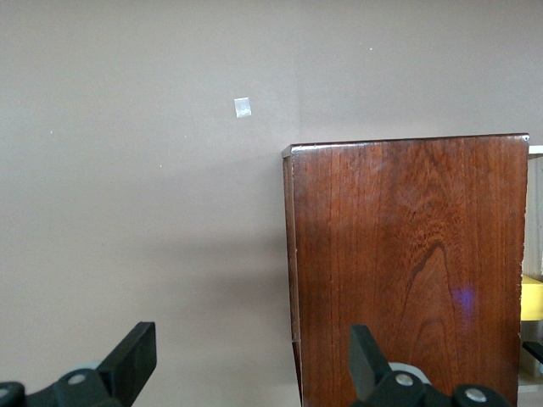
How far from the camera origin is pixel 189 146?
21.33 inches

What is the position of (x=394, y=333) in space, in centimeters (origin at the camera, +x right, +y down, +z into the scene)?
(13.8, 14.4, 37.3)

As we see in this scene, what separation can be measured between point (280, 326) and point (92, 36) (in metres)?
0.573

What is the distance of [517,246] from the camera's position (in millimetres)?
363

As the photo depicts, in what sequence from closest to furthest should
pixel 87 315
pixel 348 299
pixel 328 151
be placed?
pixel 328 151, pixel 348 299, pixel 87 315

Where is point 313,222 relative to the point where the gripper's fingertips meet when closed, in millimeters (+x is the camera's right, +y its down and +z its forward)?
(52, -46, 187)

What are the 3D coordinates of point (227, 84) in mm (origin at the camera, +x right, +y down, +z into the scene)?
(-75, -199, 531)

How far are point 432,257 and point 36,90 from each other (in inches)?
24.78

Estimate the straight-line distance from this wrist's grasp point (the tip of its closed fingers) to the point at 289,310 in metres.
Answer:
0.437

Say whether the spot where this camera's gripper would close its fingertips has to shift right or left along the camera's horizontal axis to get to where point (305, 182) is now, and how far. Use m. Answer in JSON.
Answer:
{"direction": "right", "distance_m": 0.043}

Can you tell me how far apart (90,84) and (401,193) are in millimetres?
501

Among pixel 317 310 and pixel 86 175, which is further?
pixel 86 175

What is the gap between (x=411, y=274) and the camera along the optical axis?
14.33 inches

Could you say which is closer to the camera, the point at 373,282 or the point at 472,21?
the point at 373,282

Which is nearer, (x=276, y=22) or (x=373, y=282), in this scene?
(x=373, y=282)

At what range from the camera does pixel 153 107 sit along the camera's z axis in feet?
1.745

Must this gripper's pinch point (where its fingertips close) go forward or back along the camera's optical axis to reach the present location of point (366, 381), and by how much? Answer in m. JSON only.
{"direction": "back", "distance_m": 0.044}

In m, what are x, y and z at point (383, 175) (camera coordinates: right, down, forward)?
(0.116, -0.033, 0.348)

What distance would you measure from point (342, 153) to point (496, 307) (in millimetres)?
252

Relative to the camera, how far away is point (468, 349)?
379mm

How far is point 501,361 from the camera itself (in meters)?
0.383

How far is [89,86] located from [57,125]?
0.083 metres

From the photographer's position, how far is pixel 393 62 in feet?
1.756

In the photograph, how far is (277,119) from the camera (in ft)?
1.775

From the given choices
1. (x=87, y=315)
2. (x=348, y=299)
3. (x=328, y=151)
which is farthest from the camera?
(x=87, y=315)

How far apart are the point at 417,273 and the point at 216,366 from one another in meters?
0.410

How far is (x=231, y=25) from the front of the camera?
52.0 cm
